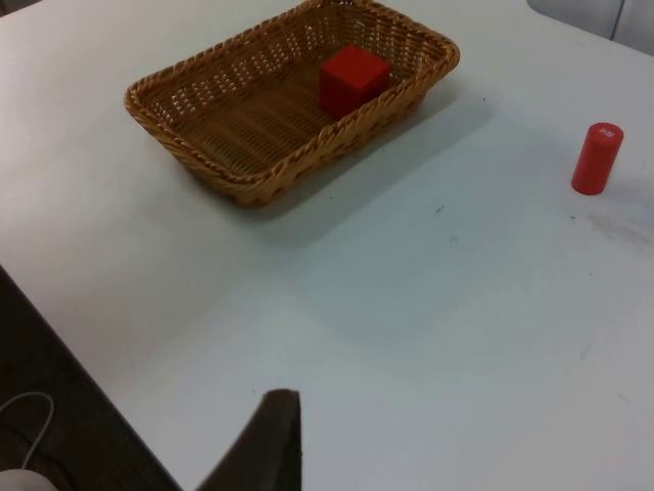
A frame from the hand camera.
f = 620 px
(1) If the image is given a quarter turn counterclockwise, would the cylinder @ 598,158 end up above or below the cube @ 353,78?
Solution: above
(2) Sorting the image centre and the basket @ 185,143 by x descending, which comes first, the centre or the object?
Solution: the centre
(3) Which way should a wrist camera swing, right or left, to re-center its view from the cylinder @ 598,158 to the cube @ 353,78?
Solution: left
